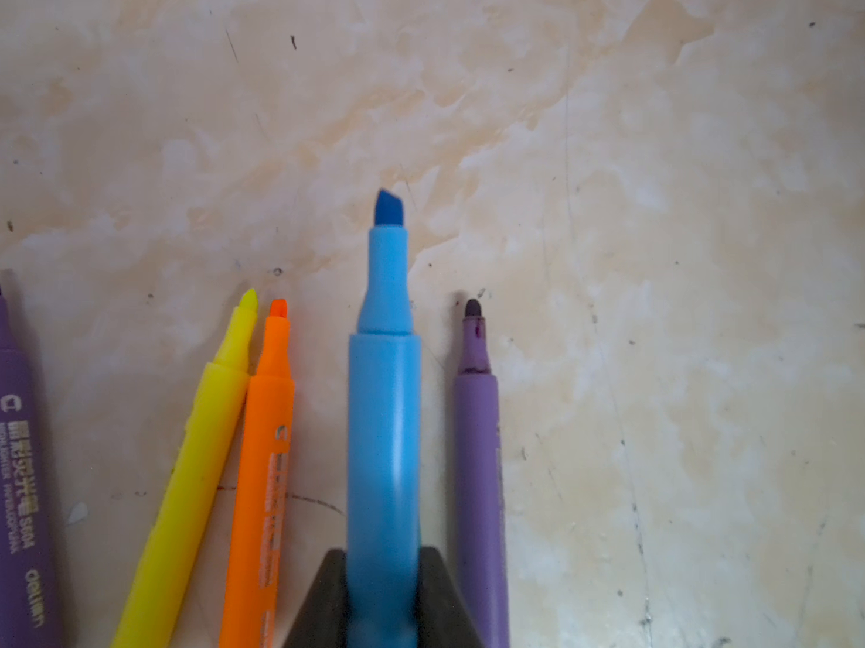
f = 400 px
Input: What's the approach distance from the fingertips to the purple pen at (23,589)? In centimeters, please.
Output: Approx. 1.0 cm.
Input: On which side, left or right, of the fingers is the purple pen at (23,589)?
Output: Left.
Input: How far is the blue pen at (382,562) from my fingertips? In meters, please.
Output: Approx. 0.025 m.
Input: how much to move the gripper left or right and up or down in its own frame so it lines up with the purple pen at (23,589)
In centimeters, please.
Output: Left by 10.3 cm and down by 2.2 cm.
